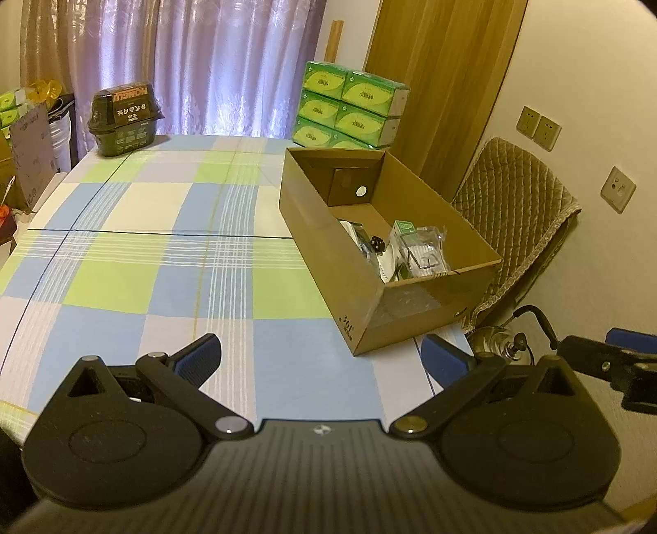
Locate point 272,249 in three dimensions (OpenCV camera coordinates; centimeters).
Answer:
(-8.2, -2.1, 50.1)

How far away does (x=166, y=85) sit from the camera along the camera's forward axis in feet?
4.199

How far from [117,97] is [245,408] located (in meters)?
0.726

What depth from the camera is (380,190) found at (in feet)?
2.057

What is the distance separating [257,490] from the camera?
0.136ft

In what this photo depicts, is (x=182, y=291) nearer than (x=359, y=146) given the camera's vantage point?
Yes

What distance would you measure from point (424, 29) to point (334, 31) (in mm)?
436

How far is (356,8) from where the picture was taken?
768mm

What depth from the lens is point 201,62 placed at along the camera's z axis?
1.272 m

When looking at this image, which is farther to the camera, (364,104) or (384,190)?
(364,104)

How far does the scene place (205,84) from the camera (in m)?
1.375

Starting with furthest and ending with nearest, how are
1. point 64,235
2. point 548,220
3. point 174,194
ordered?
point 548,220 → point 174,194 → point 64,235

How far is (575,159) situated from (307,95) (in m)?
0.769

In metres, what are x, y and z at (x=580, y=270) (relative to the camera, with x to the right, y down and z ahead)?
(0.686, 0.021, 0.601)

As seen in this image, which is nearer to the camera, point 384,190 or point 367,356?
point 367,356

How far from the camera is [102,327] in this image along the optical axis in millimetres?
321

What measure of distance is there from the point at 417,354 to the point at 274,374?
19.6cm

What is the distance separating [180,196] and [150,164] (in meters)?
0.178

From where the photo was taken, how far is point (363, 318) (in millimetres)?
339

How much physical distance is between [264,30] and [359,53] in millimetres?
819

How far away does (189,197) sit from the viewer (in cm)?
56.5

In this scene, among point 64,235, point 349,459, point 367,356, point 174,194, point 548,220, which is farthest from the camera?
point 548,220

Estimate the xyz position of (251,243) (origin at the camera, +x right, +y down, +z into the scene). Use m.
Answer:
(-0.118, -0.032, 0.502)
